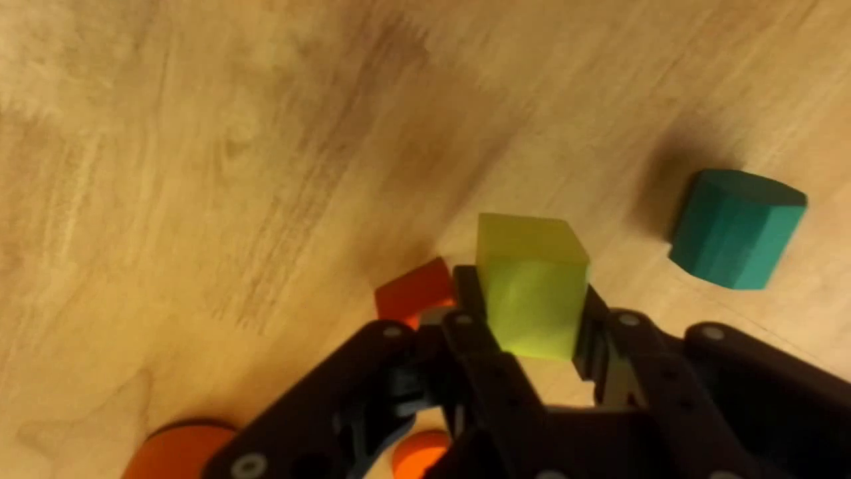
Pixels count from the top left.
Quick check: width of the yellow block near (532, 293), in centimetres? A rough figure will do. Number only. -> 3
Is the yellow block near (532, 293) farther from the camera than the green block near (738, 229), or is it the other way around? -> green block
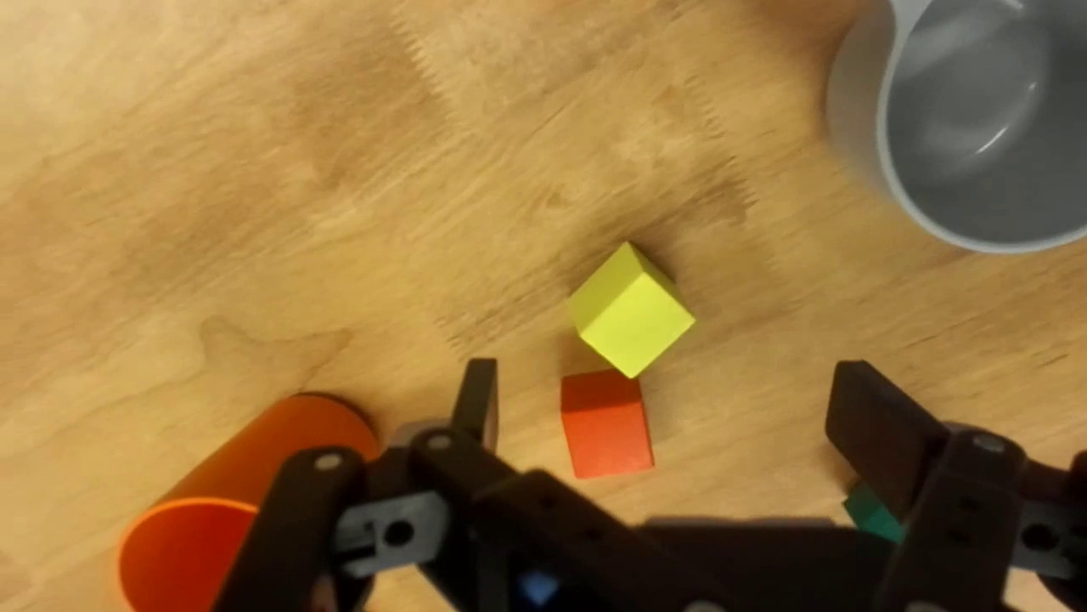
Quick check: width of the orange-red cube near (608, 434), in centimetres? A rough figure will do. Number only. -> 3
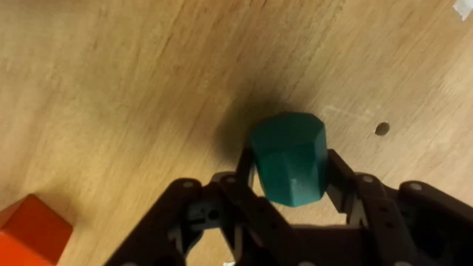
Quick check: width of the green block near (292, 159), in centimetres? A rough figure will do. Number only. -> 4
